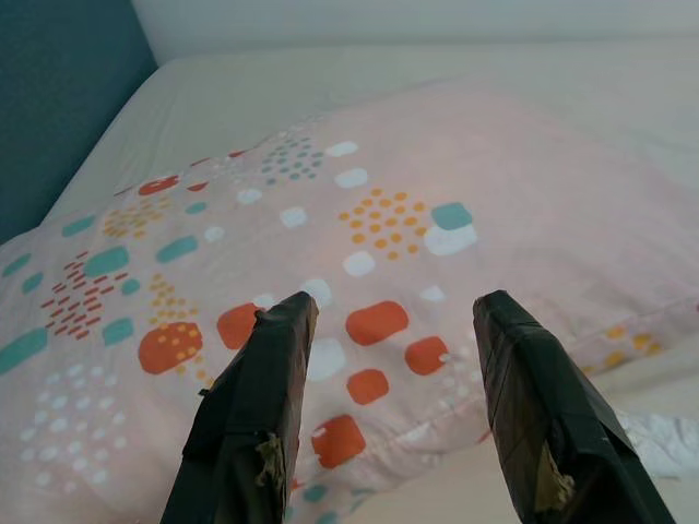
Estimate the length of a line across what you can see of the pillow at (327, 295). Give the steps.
Actual size ≈ 27.0 cm
Edge pixels: (269, 139), (397, 484)
Size in the image = √((397 − 269)² + (484 − 139)²) = 368 px
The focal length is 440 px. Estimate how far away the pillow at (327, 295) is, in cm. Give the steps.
Depth = focal length × actual size / size in the image = 440 × 27.0 / 368 = 32.3 cm
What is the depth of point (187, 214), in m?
0.313
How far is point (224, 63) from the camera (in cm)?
85.0
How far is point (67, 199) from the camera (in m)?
0.592
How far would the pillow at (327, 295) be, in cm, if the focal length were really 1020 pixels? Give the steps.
Depth = focal length × actual size / size in the image = 1020 × 27.0 / 368 = 74.8 cm
